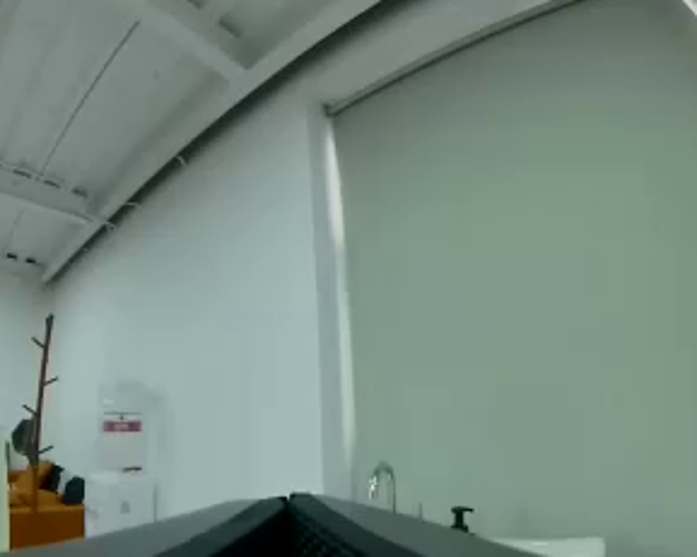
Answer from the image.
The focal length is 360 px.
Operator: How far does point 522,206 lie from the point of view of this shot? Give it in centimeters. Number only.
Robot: 125.5
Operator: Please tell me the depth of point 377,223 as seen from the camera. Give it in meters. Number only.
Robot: 1.566
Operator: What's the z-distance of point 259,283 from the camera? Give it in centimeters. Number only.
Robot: 165.1
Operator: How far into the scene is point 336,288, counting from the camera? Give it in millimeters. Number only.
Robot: 1533
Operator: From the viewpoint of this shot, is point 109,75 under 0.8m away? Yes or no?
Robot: No.
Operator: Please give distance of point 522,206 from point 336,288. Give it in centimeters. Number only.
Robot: 77.8
